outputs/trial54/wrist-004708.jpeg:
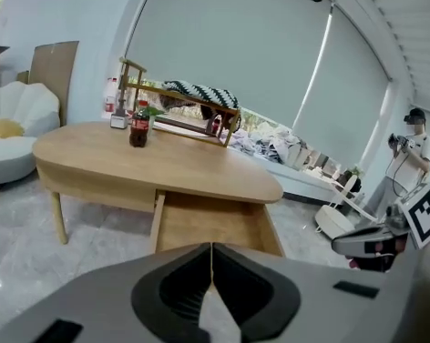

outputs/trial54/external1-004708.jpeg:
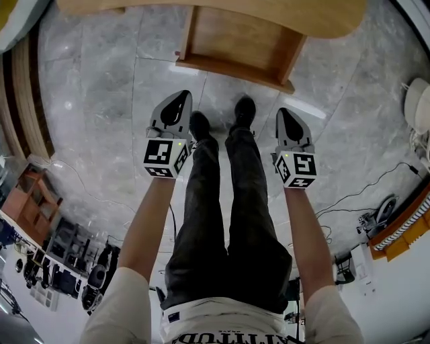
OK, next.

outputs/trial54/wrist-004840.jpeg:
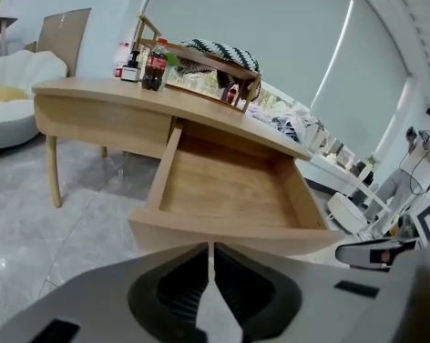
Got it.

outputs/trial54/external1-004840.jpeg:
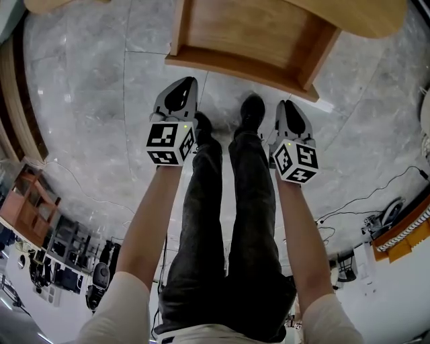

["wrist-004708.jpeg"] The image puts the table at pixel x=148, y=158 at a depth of 0.41 metres.
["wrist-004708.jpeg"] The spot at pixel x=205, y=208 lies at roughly 0.44 metres from the camera.
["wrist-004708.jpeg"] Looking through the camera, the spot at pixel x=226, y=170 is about 0.52 metres away.
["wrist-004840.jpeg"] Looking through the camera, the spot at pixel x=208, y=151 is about 0.37 metres away.
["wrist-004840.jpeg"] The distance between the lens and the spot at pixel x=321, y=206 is 1.24 metres.
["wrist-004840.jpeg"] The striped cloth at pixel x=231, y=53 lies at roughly 0.55 metres from the camera.
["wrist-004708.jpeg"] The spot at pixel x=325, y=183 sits 1.57 metres from the camera.
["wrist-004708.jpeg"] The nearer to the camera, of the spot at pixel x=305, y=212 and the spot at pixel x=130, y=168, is the spot at pixel x=130, y=168.
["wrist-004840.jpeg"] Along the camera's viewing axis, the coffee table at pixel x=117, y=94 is 0.20 metres out.
